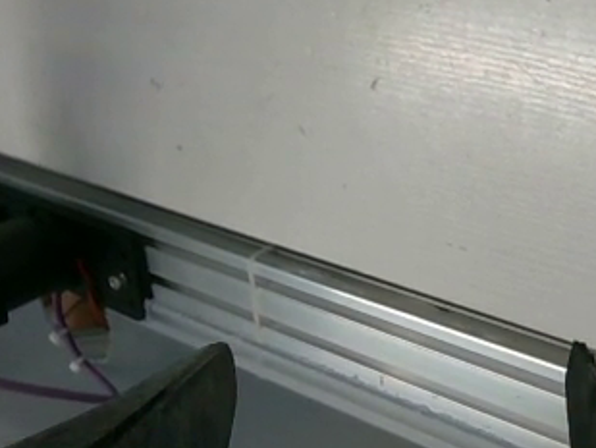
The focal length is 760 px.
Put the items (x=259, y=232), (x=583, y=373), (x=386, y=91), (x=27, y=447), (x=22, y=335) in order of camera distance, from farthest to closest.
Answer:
(x=22, y=335)
(x=259, y=232)
(x=386, y=91)
(x=583, y=373)
(x=27, y=447)

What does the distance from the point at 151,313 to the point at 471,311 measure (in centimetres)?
27.6

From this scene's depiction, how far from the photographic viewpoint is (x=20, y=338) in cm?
74.3

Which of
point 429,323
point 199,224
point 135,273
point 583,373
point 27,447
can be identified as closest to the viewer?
point 27,447

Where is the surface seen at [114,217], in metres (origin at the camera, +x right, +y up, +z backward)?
(-0.126, 0.004, -0.559)

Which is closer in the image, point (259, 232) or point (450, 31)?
point (450, 31)

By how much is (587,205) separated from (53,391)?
0.57 metres

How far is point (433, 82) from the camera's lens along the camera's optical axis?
356mm

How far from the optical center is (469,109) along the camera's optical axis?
1.142 ft

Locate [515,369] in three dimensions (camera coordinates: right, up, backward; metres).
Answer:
(0.113, -0.076, -0.380)

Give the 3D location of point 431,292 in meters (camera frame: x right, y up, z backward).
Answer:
(0.072, -0.037, -0.403)

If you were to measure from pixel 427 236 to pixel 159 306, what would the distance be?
9.89 inches

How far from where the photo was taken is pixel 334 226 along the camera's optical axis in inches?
17.00

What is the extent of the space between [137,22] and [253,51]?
0.09 meters

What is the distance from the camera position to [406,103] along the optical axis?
37.1cm

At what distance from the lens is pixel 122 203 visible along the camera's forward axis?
55.9 cm

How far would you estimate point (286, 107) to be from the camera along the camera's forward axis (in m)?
0.42

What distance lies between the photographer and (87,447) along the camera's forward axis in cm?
9.6

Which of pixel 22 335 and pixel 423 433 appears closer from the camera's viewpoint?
pixel 423 433

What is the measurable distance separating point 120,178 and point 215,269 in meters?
0.10

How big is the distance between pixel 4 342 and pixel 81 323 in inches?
7.08

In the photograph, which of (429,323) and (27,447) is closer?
(27,447)

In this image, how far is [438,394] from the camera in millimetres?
422
